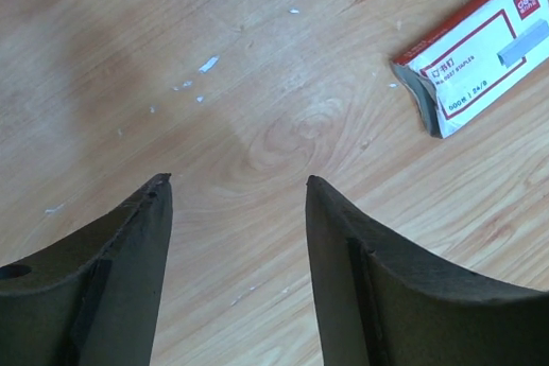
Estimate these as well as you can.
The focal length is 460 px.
Measure the small labelled box at pixel (x=497, y=38) for me, longest side. No need to be exact. -> ~7 cm
Find the depth of the small labelled box at pixel (x=497, y=38). No need to be exact. -> ~19 cm
